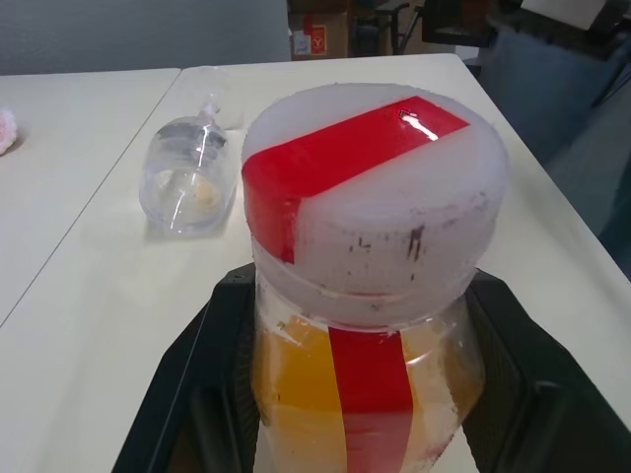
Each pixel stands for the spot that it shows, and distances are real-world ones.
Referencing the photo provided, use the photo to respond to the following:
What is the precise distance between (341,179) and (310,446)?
48 millimetres

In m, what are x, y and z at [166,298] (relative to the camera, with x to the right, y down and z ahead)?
(-0.096, 0.039, 0.249)

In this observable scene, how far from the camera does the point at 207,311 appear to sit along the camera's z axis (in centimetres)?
6.9

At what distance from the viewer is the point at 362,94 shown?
7.1 cm

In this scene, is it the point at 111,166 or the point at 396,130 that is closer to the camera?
the point at 396,130

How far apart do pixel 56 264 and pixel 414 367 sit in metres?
0.294

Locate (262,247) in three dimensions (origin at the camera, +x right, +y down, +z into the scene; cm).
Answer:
(-0.8, 0.2, 6.0)

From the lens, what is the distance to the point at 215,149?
29.3cm

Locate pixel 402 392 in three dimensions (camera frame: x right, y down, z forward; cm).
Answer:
(1.4, 2.5, 6.2)

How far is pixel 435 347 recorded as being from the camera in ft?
0.213

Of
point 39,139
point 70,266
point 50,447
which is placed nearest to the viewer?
point 50,447

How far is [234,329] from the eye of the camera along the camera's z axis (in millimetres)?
64

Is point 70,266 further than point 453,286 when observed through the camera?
Yes

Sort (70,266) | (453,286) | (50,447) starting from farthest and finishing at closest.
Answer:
(70,266) → (50,447) → (453,286)

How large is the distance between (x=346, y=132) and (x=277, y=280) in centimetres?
2.6

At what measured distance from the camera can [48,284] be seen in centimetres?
26.3

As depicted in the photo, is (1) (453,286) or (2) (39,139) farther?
(2) (39,139)

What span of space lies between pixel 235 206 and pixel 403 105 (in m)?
0.258

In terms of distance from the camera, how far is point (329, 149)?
60mm

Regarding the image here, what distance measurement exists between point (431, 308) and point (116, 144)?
42.2 centimetres

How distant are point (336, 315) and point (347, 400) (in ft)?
0.045

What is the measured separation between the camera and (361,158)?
0.059 m

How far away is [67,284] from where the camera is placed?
0.262 metres
